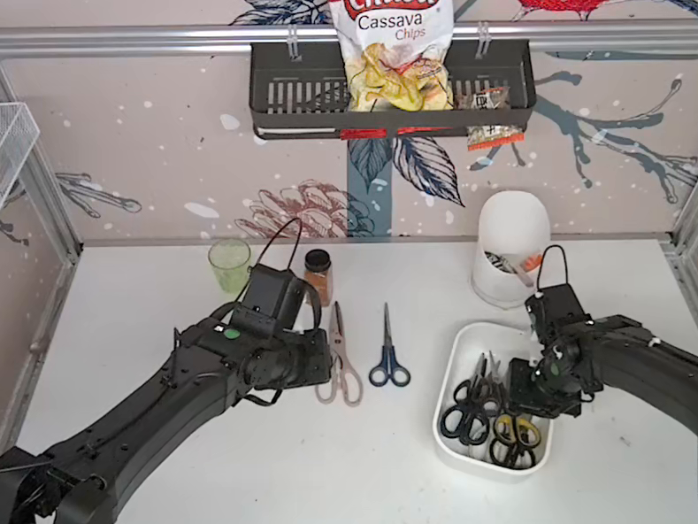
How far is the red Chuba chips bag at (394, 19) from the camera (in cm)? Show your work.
Endpoints: (334, 19), (453, 19)
True span: about 15.6 cm
Span in pixels = 453 - 334 = 119 px
Focal length: about 640 px
Depth = focal length * true span / span in pixels = 640 * 15.6 / 119 = 83.9 cm
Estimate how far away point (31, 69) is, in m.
1.002
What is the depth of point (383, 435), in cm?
97.9
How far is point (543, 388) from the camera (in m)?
0.841
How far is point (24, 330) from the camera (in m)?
1.143
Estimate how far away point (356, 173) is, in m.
1.182
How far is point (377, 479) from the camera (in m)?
0.937
